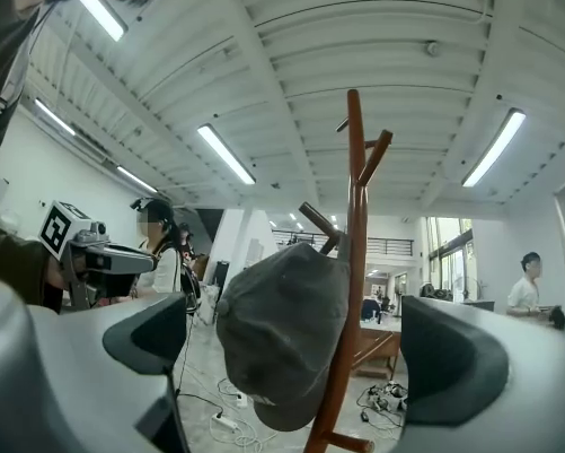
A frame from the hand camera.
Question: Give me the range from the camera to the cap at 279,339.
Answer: 0.5 ft

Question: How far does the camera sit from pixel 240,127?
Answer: 6.4 ft

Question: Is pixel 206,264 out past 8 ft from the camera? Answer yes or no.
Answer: Yes

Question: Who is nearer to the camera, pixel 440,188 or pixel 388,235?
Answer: Pixel 440,188

